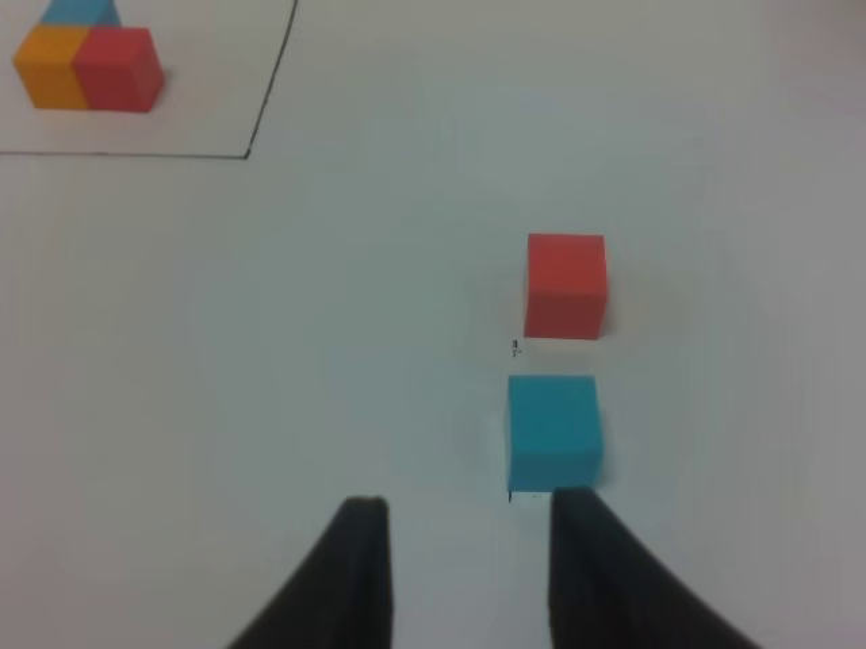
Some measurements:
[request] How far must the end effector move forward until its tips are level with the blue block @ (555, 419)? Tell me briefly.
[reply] Roughly 22.1 cm ahead of the tips.
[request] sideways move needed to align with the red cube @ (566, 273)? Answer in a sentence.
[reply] That's 7.3 cm right.
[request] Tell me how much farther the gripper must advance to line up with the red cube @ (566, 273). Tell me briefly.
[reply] Close to 29.5 cm.
